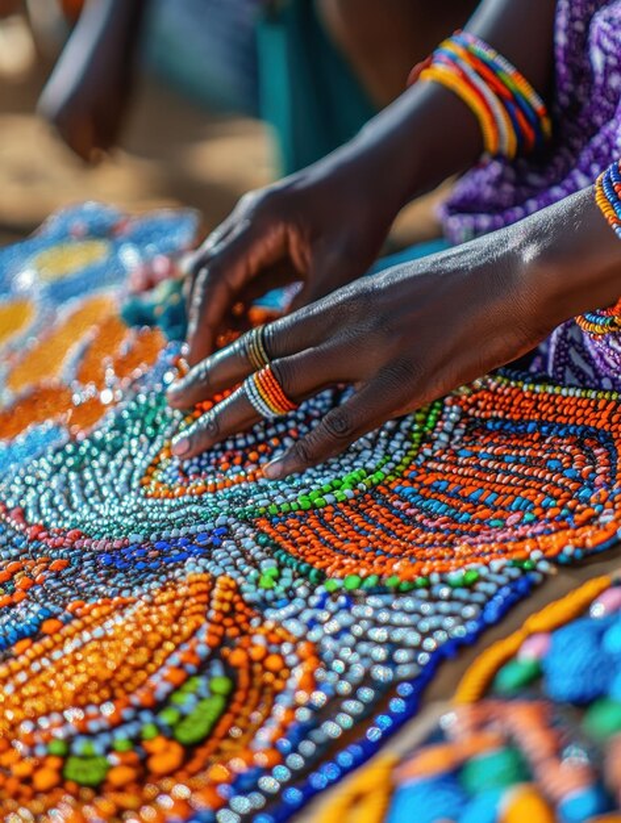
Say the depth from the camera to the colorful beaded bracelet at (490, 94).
70.5 centimetres.
